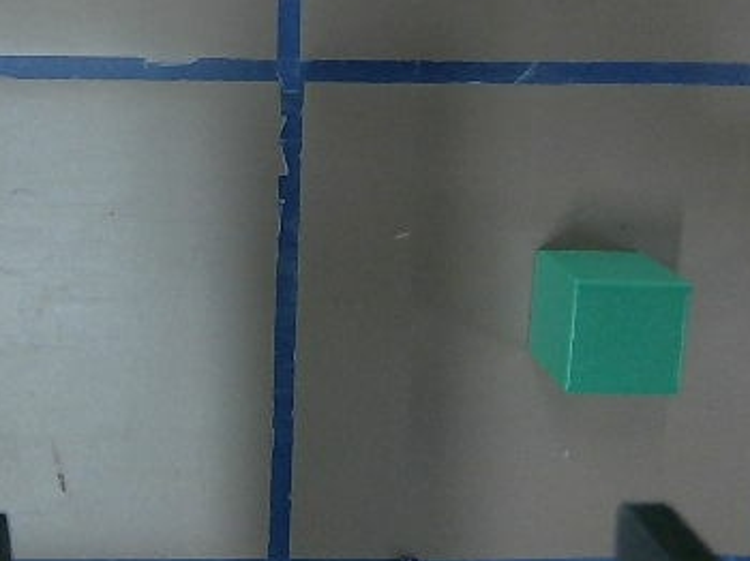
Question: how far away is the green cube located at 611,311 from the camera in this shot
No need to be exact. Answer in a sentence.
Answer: The z-distance from the camera to the green cube located at 611,311 is 40 cm.

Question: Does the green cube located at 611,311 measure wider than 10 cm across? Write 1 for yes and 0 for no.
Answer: 0

